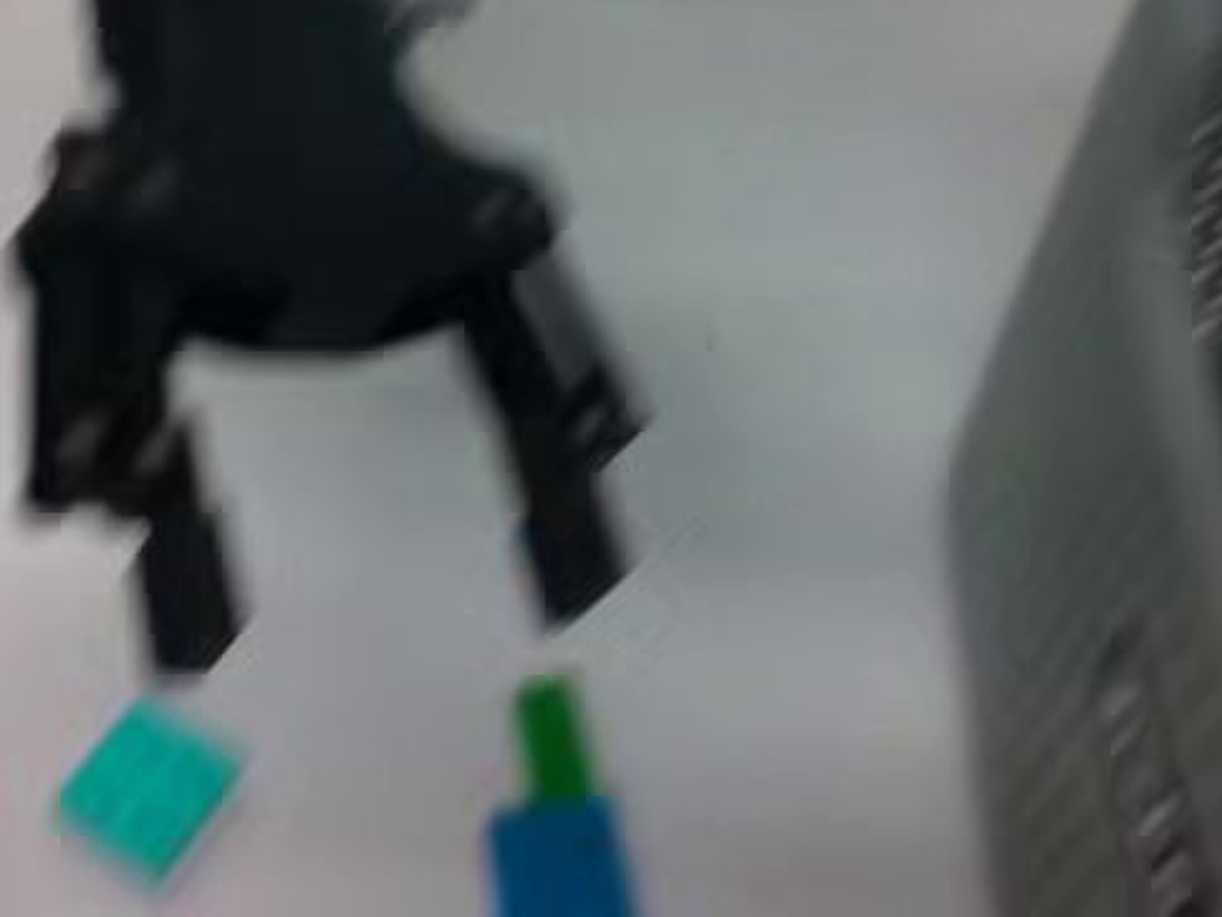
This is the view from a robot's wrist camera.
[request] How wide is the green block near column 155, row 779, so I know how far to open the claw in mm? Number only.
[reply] 31
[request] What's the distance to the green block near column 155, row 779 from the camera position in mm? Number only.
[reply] 355
